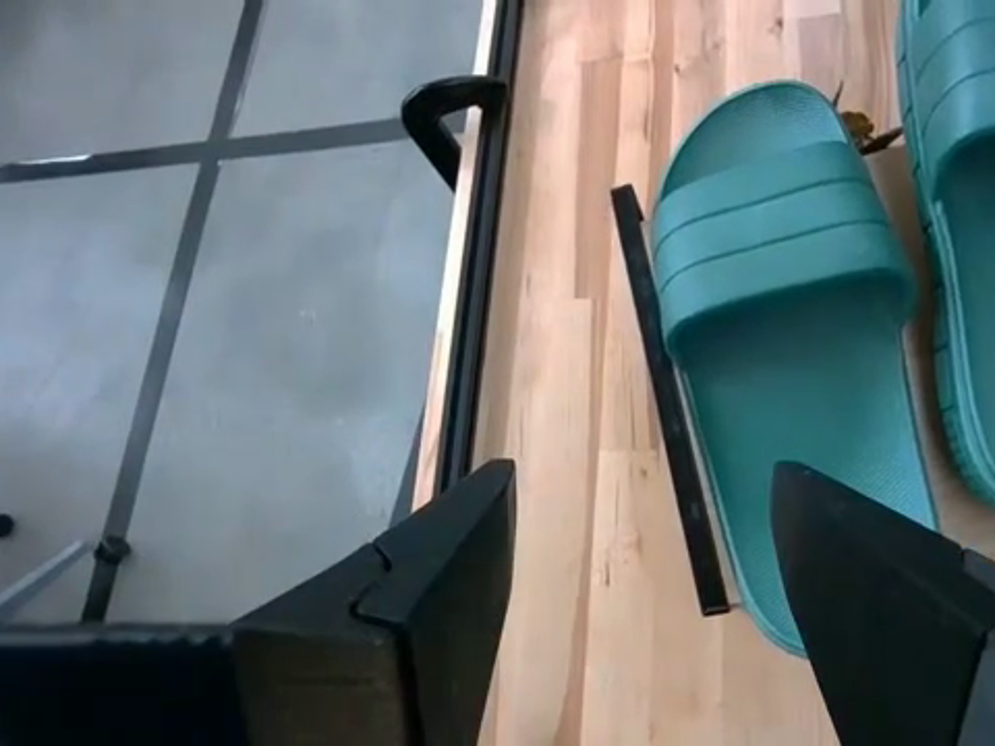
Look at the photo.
If you covered the right half of this photo with your hand, would most of the teal slide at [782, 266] still be visible?
no
Dragging the teal slide to the right in the image: away from the centre or toward the centre?
away from the centre
